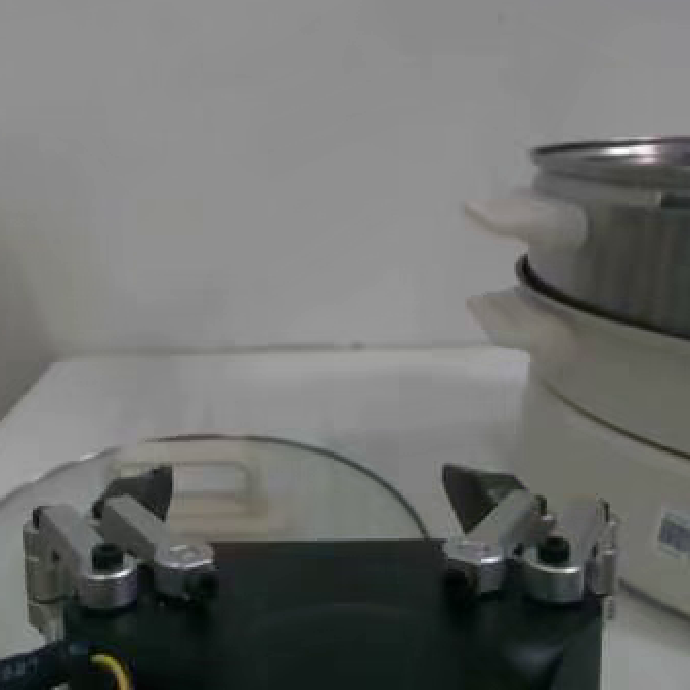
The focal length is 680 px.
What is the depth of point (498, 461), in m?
0.485
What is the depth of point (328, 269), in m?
0.696
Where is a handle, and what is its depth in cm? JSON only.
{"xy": [521, 216], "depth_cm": 34.2}
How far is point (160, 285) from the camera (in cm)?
70.4
